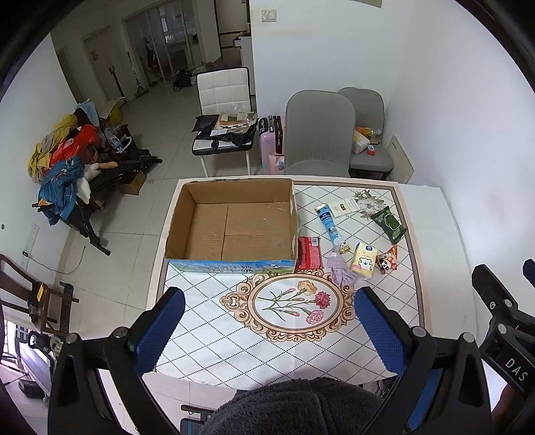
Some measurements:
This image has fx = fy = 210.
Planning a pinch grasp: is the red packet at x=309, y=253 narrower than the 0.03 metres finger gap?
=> No.
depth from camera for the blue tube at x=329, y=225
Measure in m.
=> Close to 0.627 metres.
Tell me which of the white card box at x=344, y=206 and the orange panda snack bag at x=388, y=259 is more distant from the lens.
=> It would be the white card box.
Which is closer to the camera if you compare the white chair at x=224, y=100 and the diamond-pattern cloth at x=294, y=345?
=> The closer one is the diamond-pattern cloth.
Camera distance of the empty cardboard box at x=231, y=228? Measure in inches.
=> 25.3 inches or so.
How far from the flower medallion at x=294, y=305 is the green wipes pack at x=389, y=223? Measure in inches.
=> roughly 15.7 inches
